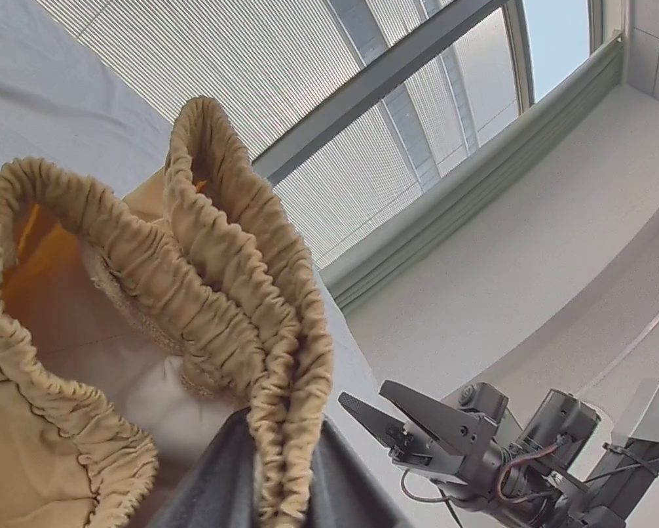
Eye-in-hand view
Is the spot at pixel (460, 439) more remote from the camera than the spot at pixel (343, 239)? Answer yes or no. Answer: No
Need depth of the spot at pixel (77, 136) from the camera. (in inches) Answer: 16.7 inches
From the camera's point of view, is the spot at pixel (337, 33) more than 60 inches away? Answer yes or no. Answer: No
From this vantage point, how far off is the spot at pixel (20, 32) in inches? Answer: 15.5 inches
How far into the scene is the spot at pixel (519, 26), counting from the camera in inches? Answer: 57.9 inches
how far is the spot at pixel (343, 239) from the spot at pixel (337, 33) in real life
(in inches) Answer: 40.6 inches
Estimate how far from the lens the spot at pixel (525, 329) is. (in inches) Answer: 69.8 inches
